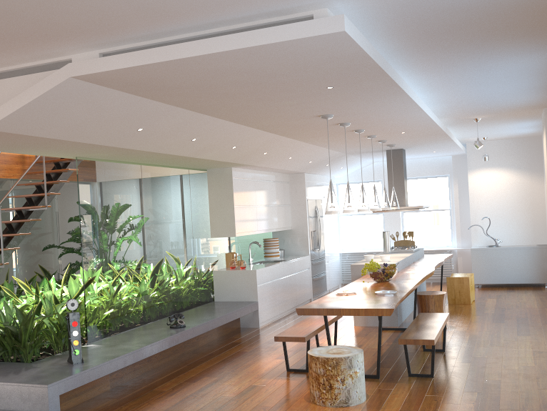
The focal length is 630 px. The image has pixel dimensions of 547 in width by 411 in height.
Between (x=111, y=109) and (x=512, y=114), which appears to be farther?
(x=512, y=114)

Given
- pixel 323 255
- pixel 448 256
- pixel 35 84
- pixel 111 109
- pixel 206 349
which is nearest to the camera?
pixel 35 84

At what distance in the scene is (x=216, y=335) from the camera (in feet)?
26.7

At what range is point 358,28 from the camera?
13.2 ft

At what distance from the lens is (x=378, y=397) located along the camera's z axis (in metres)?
5.26

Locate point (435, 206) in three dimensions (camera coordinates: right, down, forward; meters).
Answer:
(3.32, 0.03, 13.07)

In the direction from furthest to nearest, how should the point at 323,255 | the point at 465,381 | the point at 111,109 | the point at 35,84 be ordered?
the point at 323,255 → the point at 465,381 → the point at 111,109 → the point at 35,84

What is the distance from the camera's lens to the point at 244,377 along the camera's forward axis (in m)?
6.12

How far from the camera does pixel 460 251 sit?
12.7 meters

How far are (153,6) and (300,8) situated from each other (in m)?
0.81

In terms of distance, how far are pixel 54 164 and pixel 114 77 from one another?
514cm

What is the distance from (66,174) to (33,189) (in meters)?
0.74

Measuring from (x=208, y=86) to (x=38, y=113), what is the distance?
3.96ft

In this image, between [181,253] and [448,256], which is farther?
[448,256]

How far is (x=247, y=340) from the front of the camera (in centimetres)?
795

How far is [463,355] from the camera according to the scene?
6.59 m

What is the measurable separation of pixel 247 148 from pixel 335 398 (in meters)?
3.60

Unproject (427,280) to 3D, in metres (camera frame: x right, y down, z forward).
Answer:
(3.13, 1.53, 13.00)

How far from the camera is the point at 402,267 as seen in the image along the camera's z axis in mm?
8888

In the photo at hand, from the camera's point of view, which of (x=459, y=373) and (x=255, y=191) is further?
(x=255, y=191)

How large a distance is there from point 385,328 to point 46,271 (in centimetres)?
461

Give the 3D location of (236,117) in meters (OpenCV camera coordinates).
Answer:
(-0.36, -0.85, 6.14)

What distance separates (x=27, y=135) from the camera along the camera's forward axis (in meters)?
4.69
